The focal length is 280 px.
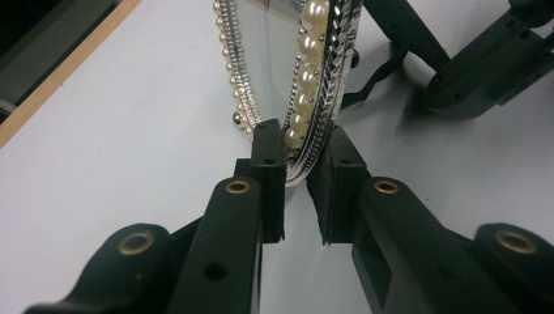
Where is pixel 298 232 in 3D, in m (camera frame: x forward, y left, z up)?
(0.140, -0.011, -0.037)

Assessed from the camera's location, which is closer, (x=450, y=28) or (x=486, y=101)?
(x=486, y=101)

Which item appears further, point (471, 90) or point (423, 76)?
point (423, 76)

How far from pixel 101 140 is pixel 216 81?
10.5 centimetres

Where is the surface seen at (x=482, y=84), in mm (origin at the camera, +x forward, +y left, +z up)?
(109, -80, 28)

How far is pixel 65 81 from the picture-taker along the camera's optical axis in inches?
11.80

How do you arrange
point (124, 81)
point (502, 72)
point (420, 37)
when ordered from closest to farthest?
point (502, 72) < point (420, 37) < point (124, 81)

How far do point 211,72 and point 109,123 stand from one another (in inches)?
3.81

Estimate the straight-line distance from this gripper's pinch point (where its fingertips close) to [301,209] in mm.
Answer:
50

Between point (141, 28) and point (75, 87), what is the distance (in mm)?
93

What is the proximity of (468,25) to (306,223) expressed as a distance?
0.15 meters

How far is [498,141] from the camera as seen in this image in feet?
0.43

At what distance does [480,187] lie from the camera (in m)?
0.12

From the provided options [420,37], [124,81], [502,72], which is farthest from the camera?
[124,81]

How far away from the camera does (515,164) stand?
12.5cm

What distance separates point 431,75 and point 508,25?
0.177 feet

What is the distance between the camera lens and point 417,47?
132 mm

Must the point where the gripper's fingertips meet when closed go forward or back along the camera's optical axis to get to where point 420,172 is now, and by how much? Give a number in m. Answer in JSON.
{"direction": "forward", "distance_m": 0.028}

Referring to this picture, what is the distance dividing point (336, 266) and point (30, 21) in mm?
1901

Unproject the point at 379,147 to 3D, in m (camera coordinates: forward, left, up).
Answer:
(0.149, -0.054, 0.005)

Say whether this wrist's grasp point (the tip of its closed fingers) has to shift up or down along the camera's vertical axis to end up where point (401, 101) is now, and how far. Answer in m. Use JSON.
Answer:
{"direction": "up", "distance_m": 0.027}

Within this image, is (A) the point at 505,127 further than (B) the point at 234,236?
Yes

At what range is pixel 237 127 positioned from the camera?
18.8 cm

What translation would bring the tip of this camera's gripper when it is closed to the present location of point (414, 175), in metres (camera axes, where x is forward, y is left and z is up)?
(0.028, -0.062, -0.014)

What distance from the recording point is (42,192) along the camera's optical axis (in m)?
0.22

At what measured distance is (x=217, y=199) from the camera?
2.84 inches

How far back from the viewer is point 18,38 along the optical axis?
1.35 m
